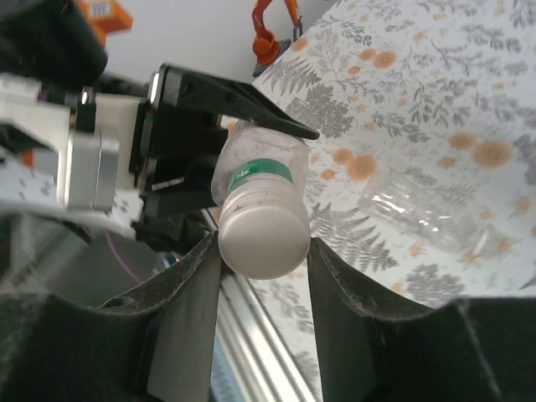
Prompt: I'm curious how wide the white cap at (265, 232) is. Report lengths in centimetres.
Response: 3.7 centimetres

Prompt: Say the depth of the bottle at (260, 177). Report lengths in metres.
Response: 0.154 metres

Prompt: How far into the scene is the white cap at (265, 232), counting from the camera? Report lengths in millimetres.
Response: 134 millimetres

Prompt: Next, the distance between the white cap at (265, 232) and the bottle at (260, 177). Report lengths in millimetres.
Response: 31 millimetres

